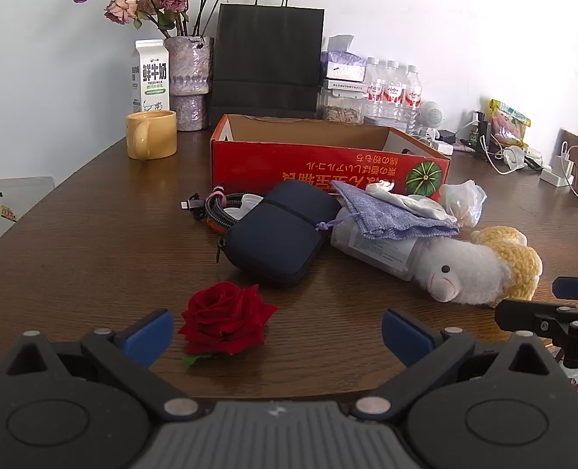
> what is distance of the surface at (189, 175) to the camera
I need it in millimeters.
Around 481 millimeters.
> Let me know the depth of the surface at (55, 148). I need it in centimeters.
82.5 centimeters from the camera.
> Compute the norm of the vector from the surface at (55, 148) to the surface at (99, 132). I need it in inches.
About 7.1 inches apart.
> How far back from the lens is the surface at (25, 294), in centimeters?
Roughly 21.0 centimeters from the viewpoint.
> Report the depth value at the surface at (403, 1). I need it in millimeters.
The camera is 732 millimeters from the surface at (403, 1).
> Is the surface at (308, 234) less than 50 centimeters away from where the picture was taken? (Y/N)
Y.
